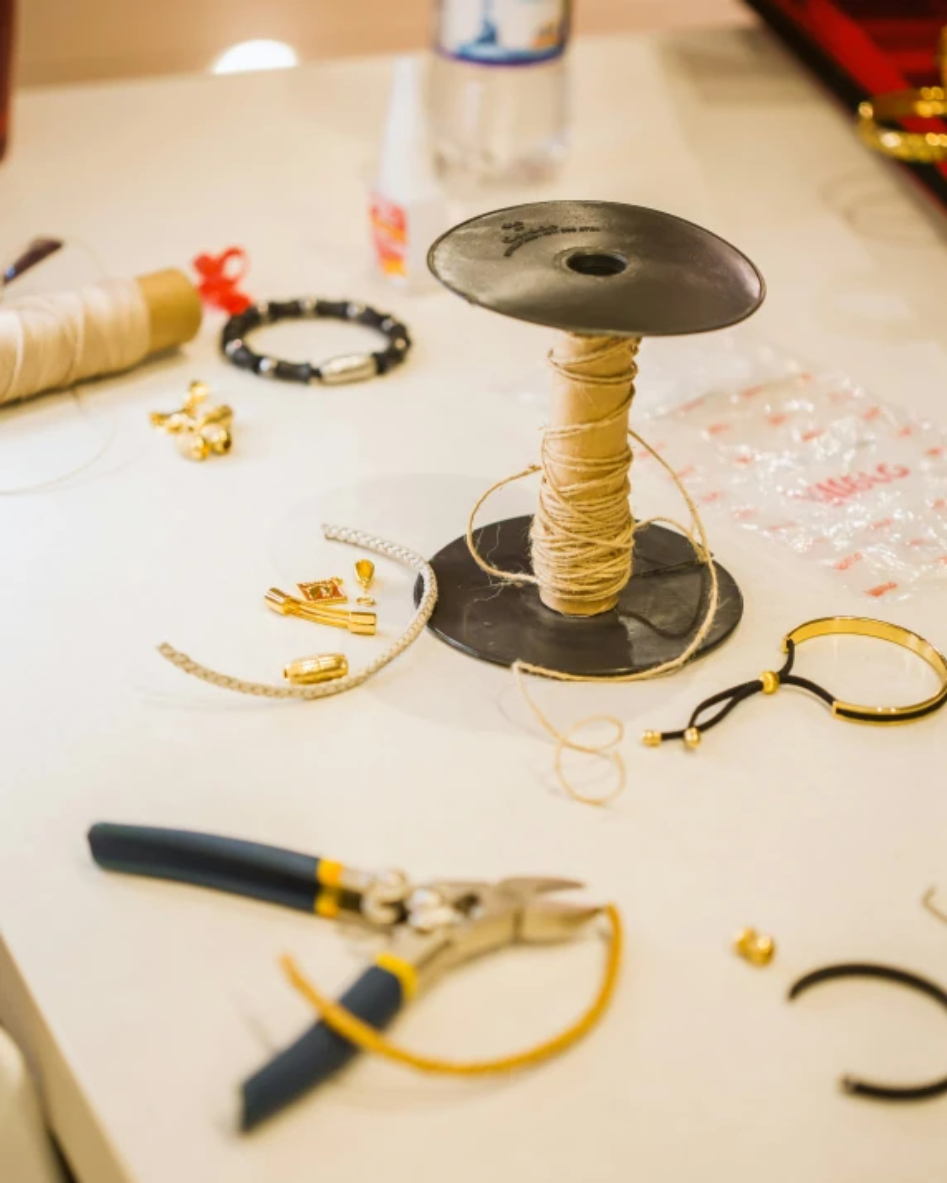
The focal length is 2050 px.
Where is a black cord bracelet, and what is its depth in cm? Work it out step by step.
Pixel: (815, 689)
Endpoints: (646, 732), (937, 652)
Apparent size = sqrt((937 - 646)^2 + (732 - 652)^2) = 302 px
Physical size ≈ 9.5 cm
Distance from the camera = focal length * physical size / apparent size = 2050 * 9.5 / 302 = 64.5 cm
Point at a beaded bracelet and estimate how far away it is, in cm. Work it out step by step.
Pixel: (305, 368)
Endpoints: (221, 336), (409, 346)
Apparent size = sqrt((409 - 221)^2 + (346 - 336)^2) = 188 px
Physical size ≈ 7.6 cm
Distance from the camera = focal length * physical size / apparent size = 2050 * 7.6 / 188 = 82.9 cm
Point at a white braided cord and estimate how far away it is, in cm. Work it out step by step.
Pixel: (363, 672)
Endpoints: (221, 689), (432, 573)
Apparent size = sqrt((432 - 221)^2 + (689 - 573)^2) = 241 px
Physical size ≈ 7.9 cm
Distance from the camera = focal length * physical size / apparent size = 2050 * 7.9 / 241 = 67.2 cm
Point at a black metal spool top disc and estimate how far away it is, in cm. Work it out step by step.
Pixel: (600, 268)
Endpoints: (431, 252), (765, 288)
Apparent size = sqrt((765 - 431)^2 + (288 - 252)^2) = 336 px
Physical size ≈ 10.2 cm
Distance from the camera = focal length * physical size / apparent size = 2050 * 10.2 / 336 = 62.2 cm
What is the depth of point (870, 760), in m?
0.622
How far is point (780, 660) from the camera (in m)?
0.660
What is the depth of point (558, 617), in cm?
66.8
